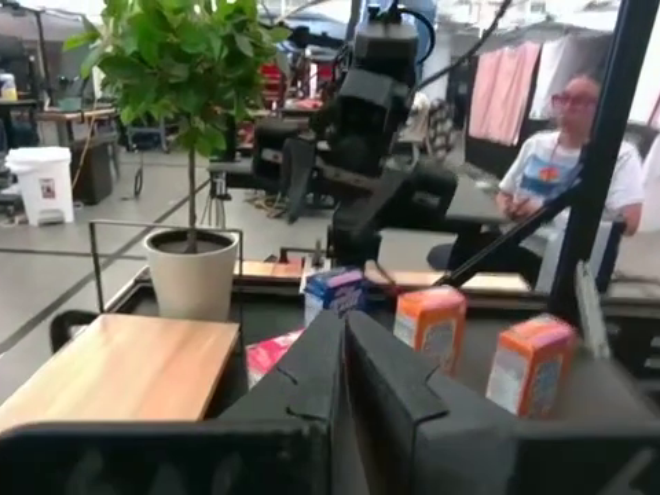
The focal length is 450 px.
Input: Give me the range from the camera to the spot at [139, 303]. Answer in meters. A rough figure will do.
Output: 0.72 meters, roughly.
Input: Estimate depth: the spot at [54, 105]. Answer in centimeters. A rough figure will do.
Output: It's about 407 centimeters away.
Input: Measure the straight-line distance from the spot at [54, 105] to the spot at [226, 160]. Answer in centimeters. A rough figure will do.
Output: Roughly 386 centimeters in a straight line.
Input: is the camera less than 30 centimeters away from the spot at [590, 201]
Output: No.
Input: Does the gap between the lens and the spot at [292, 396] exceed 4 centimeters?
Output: Yes.
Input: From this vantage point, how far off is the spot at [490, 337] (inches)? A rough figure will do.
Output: The camera is 27 inches from the spot at [490, 337].
